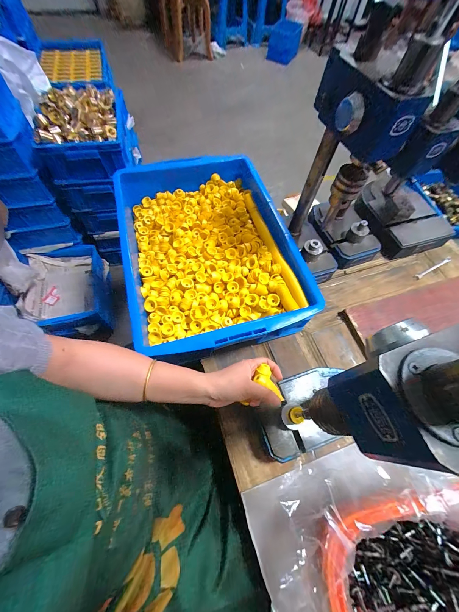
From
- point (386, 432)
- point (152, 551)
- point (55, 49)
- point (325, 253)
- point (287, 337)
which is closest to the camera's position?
point (386, 432)

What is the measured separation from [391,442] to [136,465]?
0.329m

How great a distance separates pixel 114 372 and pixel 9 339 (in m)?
0.124

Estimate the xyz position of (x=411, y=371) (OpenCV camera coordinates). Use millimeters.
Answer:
(109, 39, 144)

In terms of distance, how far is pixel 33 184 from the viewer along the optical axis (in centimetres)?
77.9

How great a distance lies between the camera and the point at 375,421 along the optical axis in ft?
0.539

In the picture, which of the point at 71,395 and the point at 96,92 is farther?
the point at 96,92

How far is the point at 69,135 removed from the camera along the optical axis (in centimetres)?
71.9

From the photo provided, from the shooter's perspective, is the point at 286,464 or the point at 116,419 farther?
the point at 286,464

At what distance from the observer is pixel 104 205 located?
91.4 cm

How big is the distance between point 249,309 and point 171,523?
0.382 meters

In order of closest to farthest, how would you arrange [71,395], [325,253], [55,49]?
[71,395]
[325,253]
[55,49]

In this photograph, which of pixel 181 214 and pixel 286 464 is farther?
pixel 181 214

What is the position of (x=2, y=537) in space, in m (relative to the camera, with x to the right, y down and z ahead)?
(-0.161, 0.164, 0.171)

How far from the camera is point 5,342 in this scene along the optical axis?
238mm

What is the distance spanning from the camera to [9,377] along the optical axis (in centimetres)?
21.5

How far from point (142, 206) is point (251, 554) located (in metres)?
0.760

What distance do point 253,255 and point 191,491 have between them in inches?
18.28

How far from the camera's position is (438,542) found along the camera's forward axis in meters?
0.338

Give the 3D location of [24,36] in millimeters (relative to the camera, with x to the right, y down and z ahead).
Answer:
(-963, -1266, 1132)

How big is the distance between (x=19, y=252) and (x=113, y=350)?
35.76 inches

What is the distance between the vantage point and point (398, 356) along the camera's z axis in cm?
15.1

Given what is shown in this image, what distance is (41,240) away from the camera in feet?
3.114
